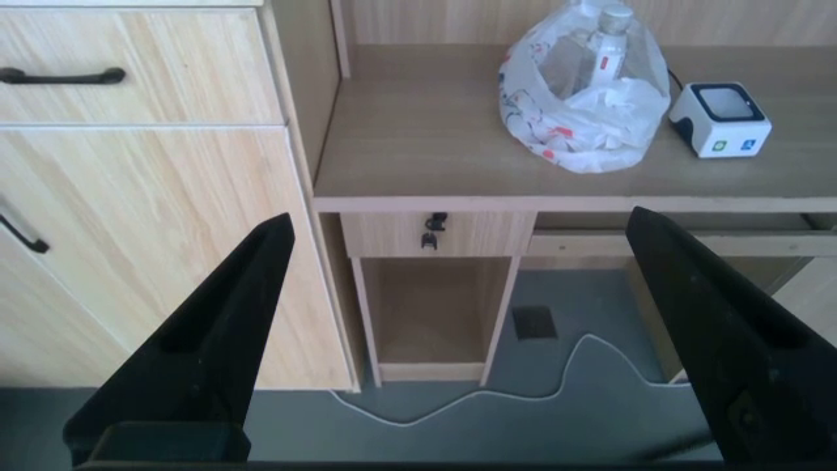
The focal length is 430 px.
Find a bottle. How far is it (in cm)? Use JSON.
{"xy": [606, 51], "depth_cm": 49.8}
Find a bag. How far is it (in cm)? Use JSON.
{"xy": [589, 128], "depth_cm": 51.4}
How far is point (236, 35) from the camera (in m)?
0.374
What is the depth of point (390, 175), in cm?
54.2
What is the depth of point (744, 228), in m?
0.615
